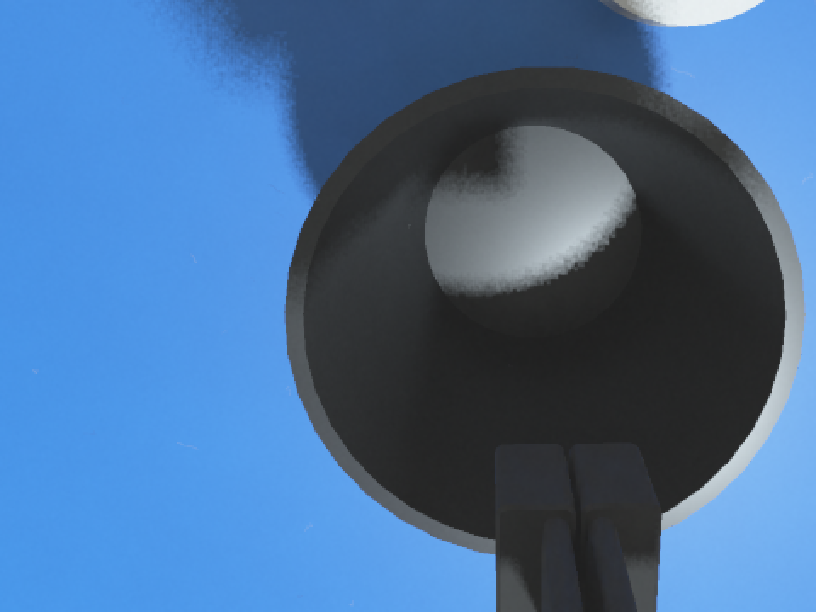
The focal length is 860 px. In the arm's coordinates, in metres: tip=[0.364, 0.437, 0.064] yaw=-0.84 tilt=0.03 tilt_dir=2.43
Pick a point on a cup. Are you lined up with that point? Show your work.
Cup: pixel (543, 294)
Going straight down, the gripper lands at: (543, 299)
Error right in the picture: about 0.001 m
Error up in the picture: about 0.001 m
Picture right, in the arm's axes = (cos(yaw), sin(yaw)) = (cos(-0.84), sin(-0.84)) = (0.667, -0.745)
Picture up, in the arm's axes = (-sin(yaw), cos(yaw)) = (0.745, 0.667)
Move = error right * picture right + error up * picture up = 0.001 * (0.667, -0.745) + 0.001 * (0.745, 0.667) = (0.001, 0.000) m
New position = tip + move = (0.364, 0.437) + (0.001, 0.000) = (0.365, 0.437) m
Distance to move = sqrt(0.001^2 + 0.000^2) = 0.001 m
Lined up (within 0.02 m)? 0.001 < 0.02, so yes
